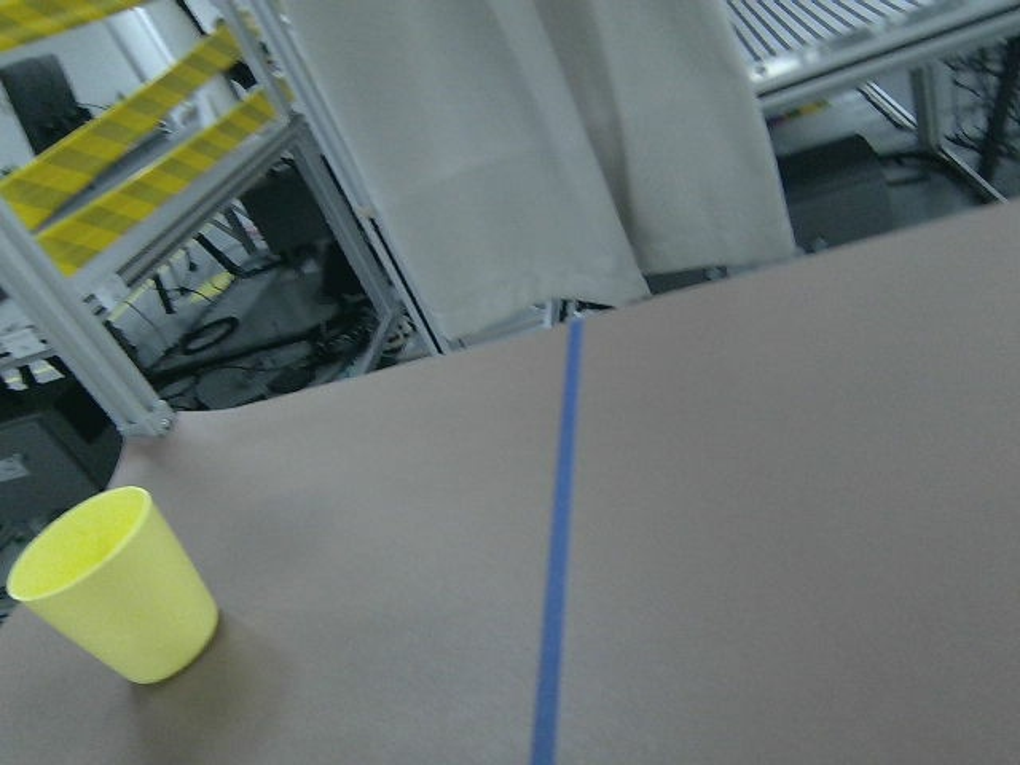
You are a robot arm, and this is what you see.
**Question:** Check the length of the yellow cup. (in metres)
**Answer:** 0.115 m.

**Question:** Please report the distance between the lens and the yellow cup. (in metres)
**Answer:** 0.380 m.

